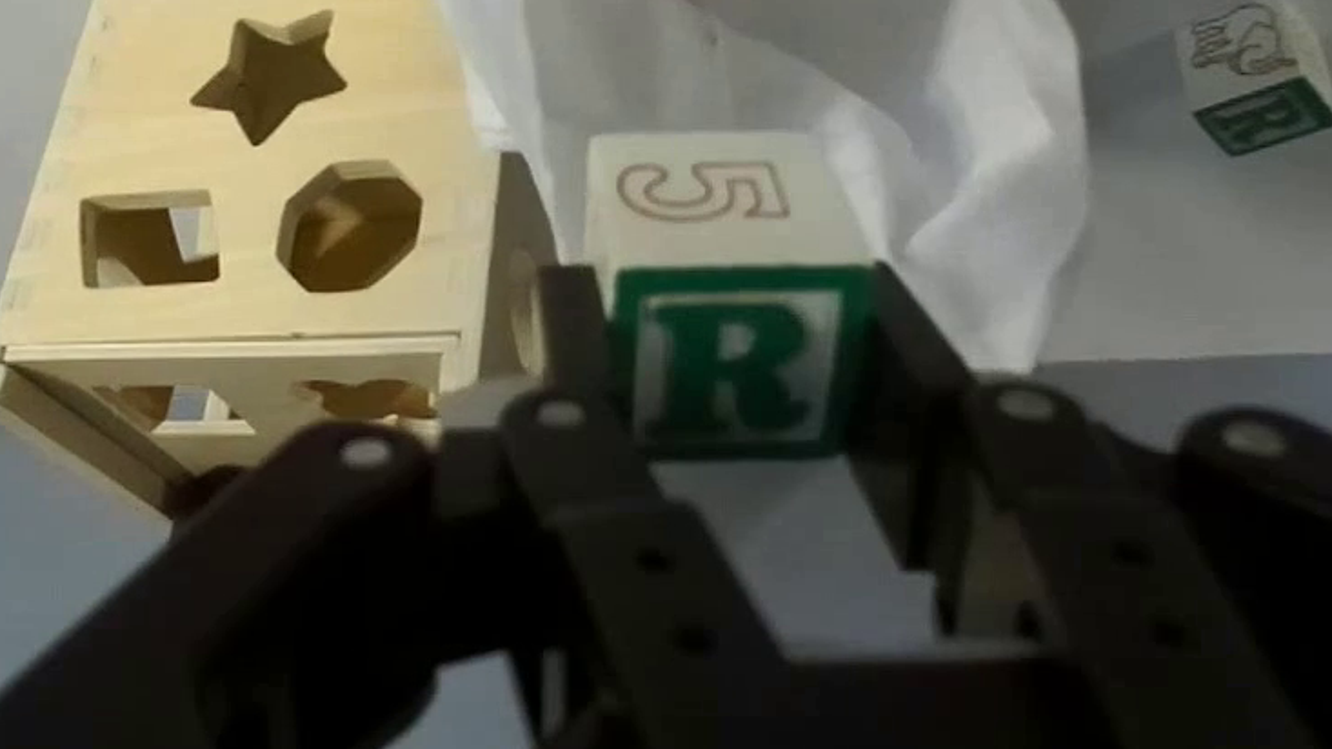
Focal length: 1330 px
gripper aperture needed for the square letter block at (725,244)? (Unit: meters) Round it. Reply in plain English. Approximately 0.03m.
